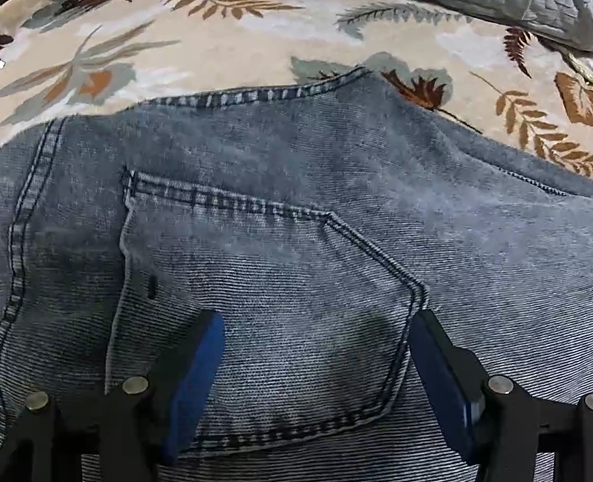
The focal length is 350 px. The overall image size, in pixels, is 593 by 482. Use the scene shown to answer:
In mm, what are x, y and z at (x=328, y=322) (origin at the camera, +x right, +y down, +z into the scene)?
(13, 33, 140)

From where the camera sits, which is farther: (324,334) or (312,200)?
(312,200)

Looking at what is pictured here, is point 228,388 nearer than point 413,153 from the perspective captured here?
Yes

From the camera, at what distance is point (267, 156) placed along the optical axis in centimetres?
17.9

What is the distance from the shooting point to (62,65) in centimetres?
23.6

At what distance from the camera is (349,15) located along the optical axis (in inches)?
12.83

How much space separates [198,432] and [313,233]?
101mm

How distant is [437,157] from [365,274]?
0.10 metres

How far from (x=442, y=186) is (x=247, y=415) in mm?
162

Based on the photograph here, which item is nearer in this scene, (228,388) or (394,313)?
(228,388)

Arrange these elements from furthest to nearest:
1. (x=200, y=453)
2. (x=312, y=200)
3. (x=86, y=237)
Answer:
(x=312, y=200) → (x=86, y=237) → (x=200, y=453)

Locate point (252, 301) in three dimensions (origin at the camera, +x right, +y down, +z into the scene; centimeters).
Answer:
(-1.7, 2.4, 13.7)

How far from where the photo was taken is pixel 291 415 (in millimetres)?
115

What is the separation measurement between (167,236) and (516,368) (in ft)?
0.55

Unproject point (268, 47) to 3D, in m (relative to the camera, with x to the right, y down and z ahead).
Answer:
(-0.026, -0.164, 0.269)

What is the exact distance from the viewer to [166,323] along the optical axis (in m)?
0.12

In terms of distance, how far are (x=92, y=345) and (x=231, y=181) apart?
0.319ft

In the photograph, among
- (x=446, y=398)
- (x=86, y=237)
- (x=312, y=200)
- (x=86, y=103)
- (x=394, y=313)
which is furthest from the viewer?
(x=86, y=103)

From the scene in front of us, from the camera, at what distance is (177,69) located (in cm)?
23.7

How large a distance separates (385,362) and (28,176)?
0.590 ft

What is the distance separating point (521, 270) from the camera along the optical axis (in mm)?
172

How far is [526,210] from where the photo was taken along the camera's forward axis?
0.20 m

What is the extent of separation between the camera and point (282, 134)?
0.616ft
